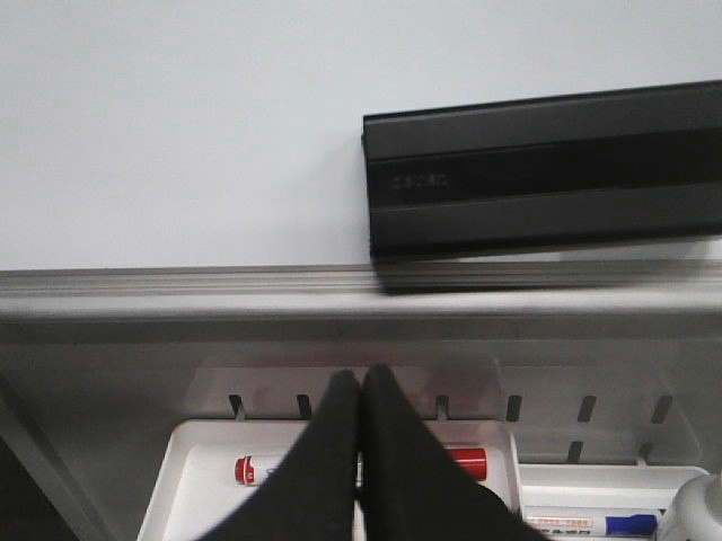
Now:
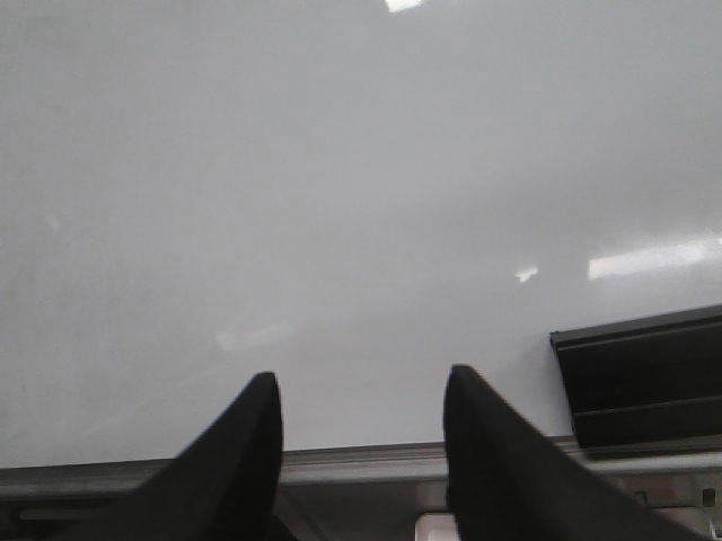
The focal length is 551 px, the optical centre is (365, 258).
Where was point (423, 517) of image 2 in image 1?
[184, 425]
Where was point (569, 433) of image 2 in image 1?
[366, 261]
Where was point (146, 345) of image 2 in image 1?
out of view
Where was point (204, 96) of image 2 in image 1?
out of view
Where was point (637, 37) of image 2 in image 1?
out of view
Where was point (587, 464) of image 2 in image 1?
[382, 300]
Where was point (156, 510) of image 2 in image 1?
on the gripper
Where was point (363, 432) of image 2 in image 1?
[92, 248]
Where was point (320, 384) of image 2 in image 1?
[40, 177]
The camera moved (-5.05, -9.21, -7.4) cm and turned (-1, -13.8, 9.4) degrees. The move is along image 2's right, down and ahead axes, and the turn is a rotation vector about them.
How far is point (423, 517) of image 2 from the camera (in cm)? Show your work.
In image 1: (184, 425)
Lens distortion: small
Without the rotation = (184, 425) rotated by (1, 13.8, -9.4) degrees = (350, 423)
Parallax in y = 423 − 517 = -94 px
Pixels from centre = 423 − 258 = 165 px
Depth = (focal length × move down − pixels from centre × move ahead) ÷ parallax = (551 × (-9.21) − 165 × (-7.4)) ÷ (-94) = (-5074.71 − (-1221)) ÷ (-94) = -3853.71 ÷ (-94) = 41.0 cm
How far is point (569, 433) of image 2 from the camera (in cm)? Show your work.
In image 1: (366, 261)
Lens distortion: small
Without the rotation = (366, 261) rotated by (1, 13.8, -9.4) degrees = (500, 240)
Parallax in y = 240 − 433 = -193 px
Pixels from centre = 240 − 258 = -18 px
Depth = (focal length × move down − pixels from centre × move ahead) ÷ parallax = (551 × (-9.21) − (-18) × (-7.4)) ÷ (-193) = (-5074.71 − 133.2) ÷ (-193) = -5207.91 ÷ (-193) = 27.0 cm
